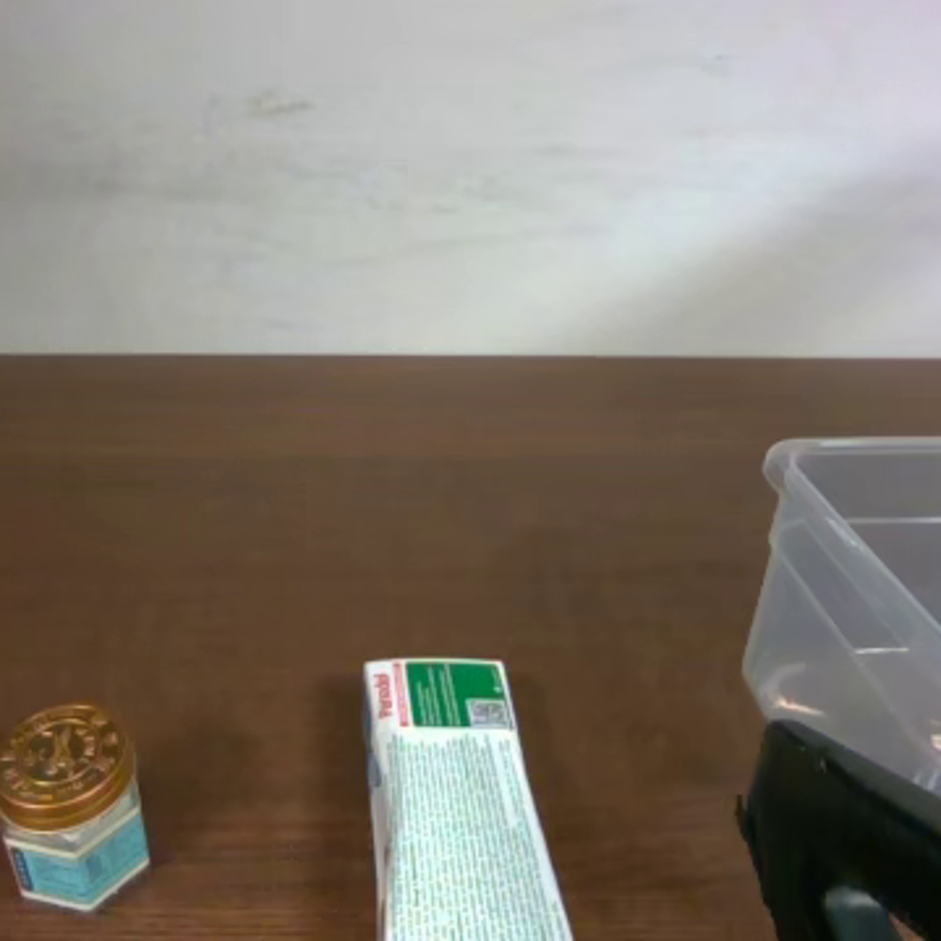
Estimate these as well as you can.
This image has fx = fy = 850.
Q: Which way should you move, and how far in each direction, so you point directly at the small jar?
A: Left by 0.076 m and down by 0.113 m
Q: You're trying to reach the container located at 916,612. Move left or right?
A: Right
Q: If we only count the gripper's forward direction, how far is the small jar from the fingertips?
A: 0.100 m
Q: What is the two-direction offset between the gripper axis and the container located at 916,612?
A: Right by 0.155 m and down by 0.062 m
